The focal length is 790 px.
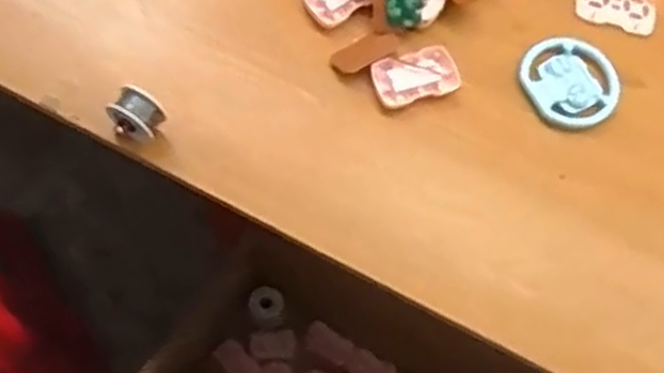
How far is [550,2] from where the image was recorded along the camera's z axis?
892 mm

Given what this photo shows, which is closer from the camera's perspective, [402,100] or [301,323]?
[402,100]

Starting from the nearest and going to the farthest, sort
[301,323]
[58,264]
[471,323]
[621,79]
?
[471,323]
[621,79]
[301,323]
[58,264]

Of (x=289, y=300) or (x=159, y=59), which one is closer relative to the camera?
(x=159, y=59)

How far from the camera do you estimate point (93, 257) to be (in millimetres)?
1622

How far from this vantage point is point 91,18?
84.6 centimetres

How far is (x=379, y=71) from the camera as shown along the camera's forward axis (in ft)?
2.723

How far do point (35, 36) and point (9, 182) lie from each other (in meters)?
0.778

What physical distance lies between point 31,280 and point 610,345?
48.35 inches

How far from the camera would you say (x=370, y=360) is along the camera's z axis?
1.388 meters

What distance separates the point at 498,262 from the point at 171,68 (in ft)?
1.284

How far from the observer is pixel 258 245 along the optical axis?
4.597 feet

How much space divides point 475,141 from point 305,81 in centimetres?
18.8

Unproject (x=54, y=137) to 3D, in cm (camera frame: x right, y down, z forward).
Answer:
(-54.3, -9.6, 151.5)

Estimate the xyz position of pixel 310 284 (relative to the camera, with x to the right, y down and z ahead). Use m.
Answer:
(-0.039, 0.174, 1.398)

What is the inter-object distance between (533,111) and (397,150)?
0.499ft

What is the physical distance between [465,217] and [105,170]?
3.008 ft

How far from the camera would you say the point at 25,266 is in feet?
5.249

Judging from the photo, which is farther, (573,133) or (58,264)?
(58,264)

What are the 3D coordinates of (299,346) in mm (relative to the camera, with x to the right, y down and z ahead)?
(-58, 283, 1399)

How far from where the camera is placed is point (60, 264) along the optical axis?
1.614 meters

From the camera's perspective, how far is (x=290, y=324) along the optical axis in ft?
4.607

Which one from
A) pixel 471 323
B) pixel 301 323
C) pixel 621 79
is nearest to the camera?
pixel 471 323
